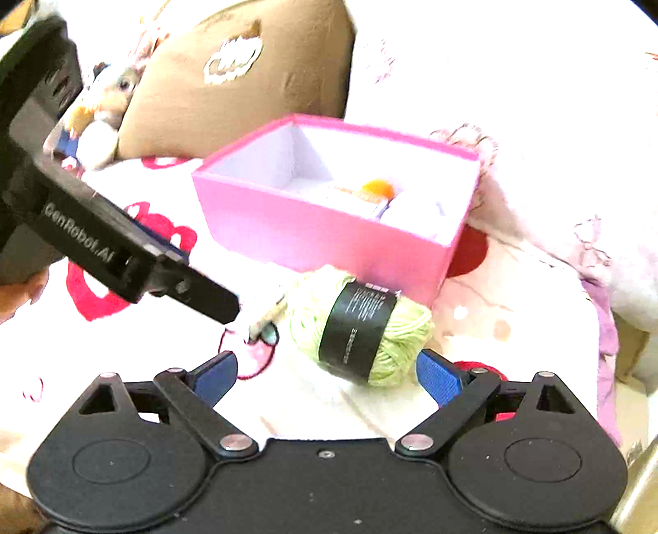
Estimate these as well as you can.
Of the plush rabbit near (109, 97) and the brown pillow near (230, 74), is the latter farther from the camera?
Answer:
No.
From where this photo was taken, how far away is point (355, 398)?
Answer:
About 23.8 centimetres.
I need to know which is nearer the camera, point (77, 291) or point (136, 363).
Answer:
Point (136, 363).
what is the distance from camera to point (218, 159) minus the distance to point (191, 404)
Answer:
About 26.5 centimetres.
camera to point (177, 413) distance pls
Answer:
About 6.5 centimetres.
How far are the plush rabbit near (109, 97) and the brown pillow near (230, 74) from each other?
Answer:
About 48.1 centimetres.
